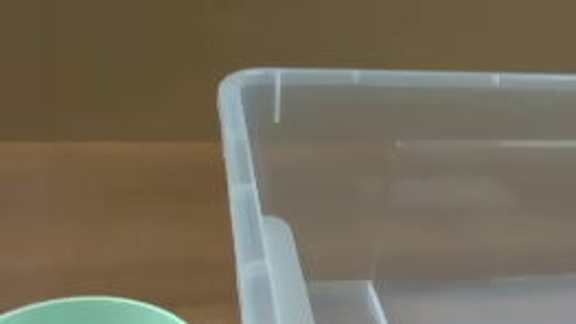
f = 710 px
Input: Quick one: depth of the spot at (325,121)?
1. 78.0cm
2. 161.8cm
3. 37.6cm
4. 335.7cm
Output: 3.
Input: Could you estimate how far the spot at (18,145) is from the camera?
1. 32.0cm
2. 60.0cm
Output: 2.
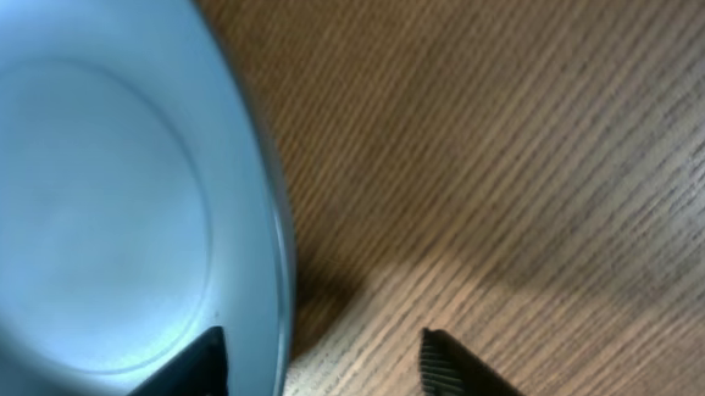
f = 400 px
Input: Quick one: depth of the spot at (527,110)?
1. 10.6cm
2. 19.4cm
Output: 1.
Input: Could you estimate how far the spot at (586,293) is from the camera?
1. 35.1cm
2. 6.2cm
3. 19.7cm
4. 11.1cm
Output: 4.
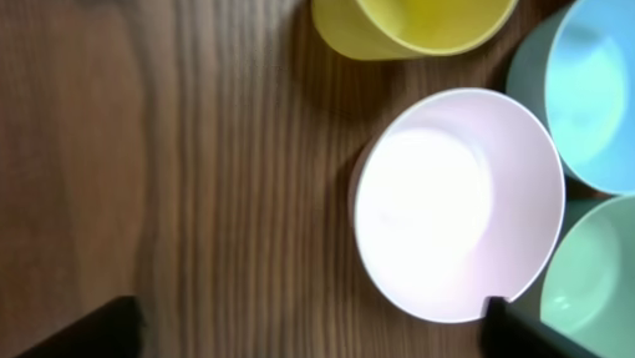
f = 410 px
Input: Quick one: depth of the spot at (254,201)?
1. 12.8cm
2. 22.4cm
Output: 2.
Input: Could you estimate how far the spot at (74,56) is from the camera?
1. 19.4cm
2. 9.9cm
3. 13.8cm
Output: 1.
